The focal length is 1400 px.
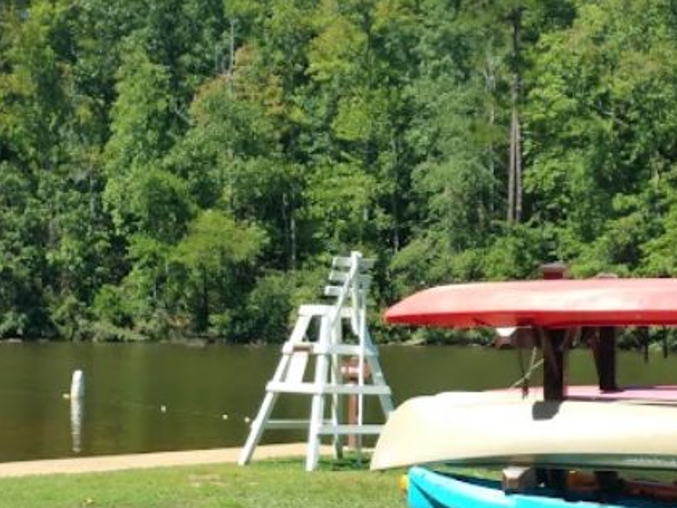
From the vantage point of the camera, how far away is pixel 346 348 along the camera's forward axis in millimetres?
15360

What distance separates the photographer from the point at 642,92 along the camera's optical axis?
1963 inches

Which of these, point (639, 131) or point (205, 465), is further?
point (639, 131)

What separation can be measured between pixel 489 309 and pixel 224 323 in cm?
4630

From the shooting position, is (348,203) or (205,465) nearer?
(205,465)

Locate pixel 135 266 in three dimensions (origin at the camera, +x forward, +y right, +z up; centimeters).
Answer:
(6128, -874, -51)

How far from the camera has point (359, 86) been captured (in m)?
58.3

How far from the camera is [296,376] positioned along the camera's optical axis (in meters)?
16.3

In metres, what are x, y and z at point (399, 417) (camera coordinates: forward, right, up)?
(11.43, 0.51, -1.33)

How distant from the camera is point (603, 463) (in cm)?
1035

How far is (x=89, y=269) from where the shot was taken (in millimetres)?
62492

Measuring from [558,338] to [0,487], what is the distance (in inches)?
225

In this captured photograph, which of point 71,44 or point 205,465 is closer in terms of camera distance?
point 205,465

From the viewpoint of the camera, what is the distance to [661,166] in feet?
165

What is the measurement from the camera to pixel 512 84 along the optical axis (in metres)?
55.2

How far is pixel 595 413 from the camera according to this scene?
10.5 m

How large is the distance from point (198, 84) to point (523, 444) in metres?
53.4

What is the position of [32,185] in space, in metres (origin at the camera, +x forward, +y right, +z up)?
(64.43, -13.83, 3.13)

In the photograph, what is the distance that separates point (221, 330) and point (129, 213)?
7325mm

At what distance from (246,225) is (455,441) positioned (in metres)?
47.5

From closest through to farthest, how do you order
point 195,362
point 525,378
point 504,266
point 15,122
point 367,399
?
1. point 525,378
2. point 367,399
3. point 195,362
4. point 504,266
5. point 15,122

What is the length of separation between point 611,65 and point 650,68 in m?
2.00

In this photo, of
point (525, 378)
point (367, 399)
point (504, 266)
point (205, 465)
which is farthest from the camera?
point (504, 266)
